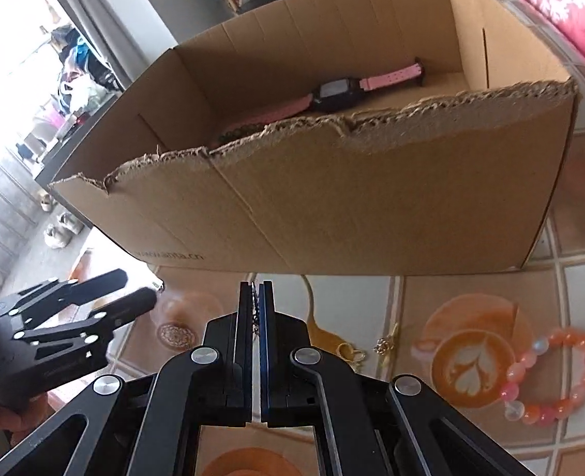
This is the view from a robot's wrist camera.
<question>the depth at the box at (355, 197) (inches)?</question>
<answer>roughly 5.2 inches</answer>
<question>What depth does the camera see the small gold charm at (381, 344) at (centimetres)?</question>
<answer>roughly 16.5 centimetres</answer>
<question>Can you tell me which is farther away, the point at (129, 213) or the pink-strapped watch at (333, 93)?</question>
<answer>the pink-strapped watch at (333, 93)</answer>
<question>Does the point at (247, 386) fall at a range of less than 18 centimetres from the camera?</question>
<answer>yes</answer>
